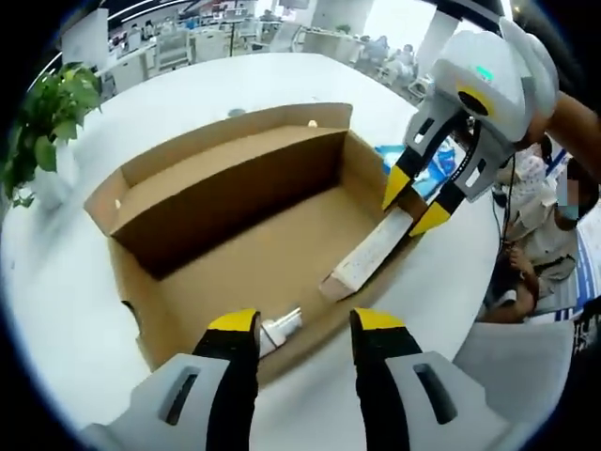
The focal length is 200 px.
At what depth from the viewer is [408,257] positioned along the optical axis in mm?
260

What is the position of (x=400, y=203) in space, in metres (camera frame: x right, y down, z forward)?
(0.110, -0.024, 0.217)

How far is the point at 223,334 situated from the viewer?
0.07m

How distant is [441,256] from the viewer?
0.27 meters

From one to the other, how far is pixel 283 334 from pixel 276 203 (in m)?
0.16

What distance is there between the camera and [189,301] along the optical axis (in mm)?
174

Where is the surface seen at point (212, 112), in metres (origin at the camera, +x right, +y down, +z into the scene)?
(-0.208, -0.244, 0.348)

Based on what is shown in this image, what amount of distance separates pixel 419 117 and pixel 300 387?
0.924ft

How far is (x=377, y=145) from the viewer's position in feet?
1.27

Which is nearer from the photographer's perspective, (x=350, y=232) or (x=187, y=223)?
(x=187, y=223)

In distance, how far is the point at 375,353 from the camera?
6.1 cm

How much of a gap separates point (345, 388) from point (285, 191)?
24.8 cm

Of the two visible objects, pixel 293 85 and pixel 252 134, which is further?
pixel 293 85

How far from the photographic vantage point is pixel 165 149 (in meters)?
0.22

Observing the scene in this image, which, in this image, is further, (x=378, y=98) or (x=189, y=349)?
(x=378, y=98)

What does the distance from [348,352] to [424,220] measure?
0.16 metres

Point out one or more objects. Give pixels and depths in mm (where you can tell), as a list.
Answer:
- open brown cardboard shoe box (283, 235): 237 mm
- leafy green plant (52, 117)
- white tube (283, 329): 162 mm
- white round table (57, 310)

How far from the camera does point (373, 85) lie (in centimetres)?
64.5
